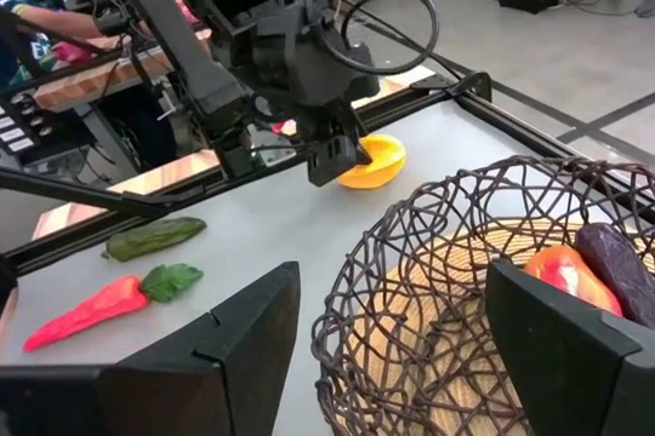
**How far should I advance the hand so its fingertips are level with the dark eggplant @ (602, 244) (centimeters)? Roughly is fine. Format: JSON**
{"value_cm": 18}

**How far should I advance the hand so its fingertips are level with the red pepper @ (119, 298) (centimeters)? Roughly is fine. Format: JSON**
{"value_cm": 28}

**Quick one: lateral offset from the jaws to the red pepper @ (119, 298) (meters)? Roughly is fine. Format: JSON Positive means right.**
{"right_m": -0.29}

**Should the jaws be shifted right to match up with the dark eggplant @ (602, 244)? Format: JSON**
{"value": true}

